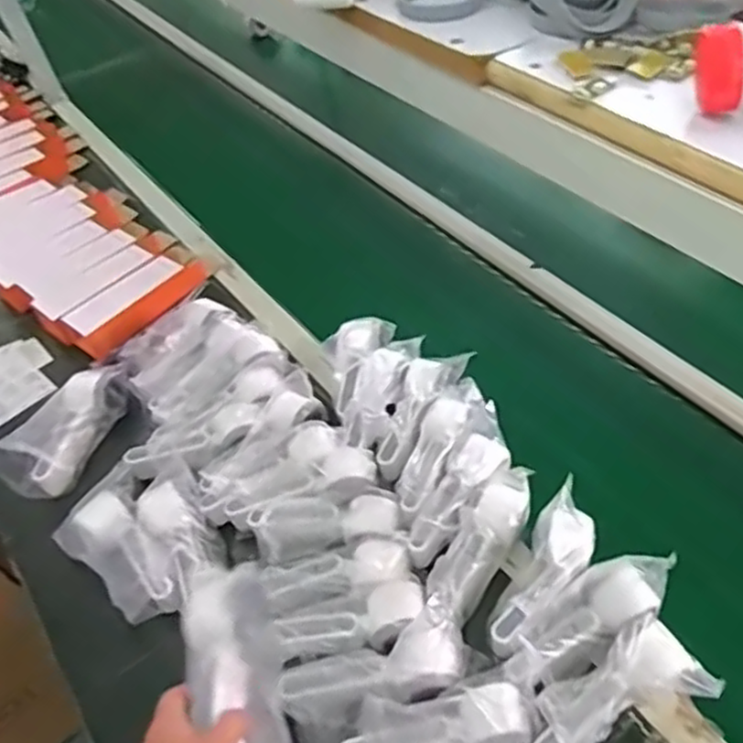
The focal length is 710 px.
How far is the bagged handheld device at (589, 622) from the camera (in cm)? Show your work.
Edges: (523, 683), (672, 556)
Actual span ~ 18.9 cm
Span in pixels = sqrt((672 - 523)**2 + (683 - 556)**2) = 196 px
Depth = focal length * actual span / span in pixels = 710 * 18.9 / 196 = 68.5 cm
